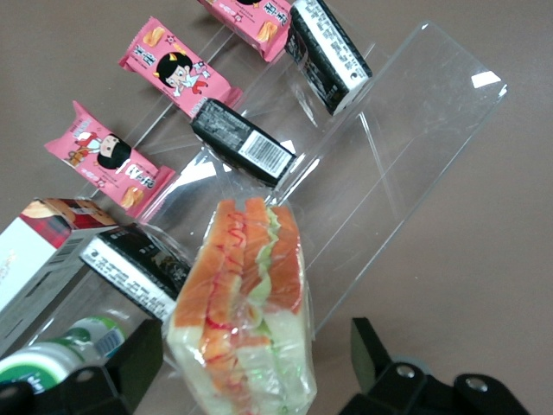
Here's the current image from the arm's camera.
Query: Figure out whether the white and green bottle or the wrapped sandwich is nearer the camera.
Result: wrapped sandwich
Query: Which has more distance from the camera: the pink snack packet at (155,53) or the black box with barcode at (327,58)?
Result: pink snack packet
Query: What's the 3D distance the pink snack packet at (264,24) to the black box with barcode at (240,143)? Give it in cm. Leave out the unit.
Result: 15
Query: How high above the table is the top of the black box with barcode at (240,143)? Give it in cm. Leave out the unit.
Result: 14
